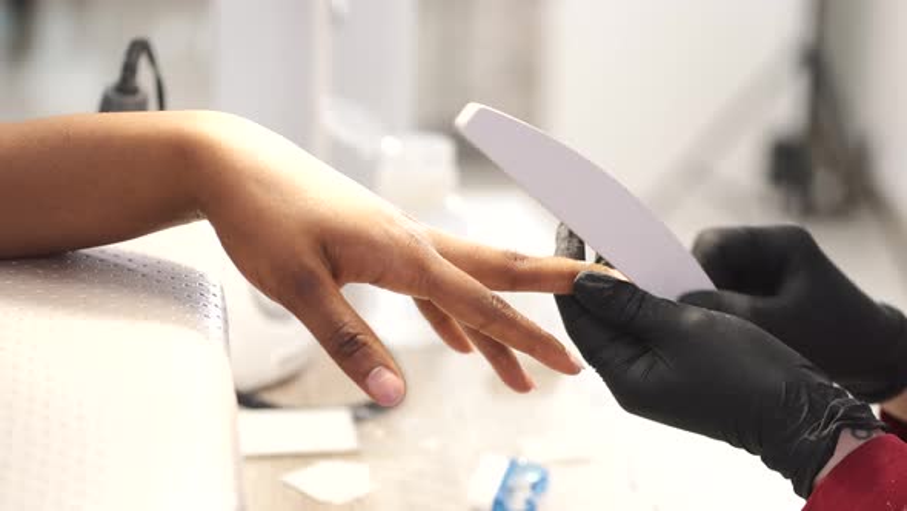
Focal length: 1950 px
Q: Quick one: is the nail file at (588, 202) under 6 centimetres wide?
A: Yes.
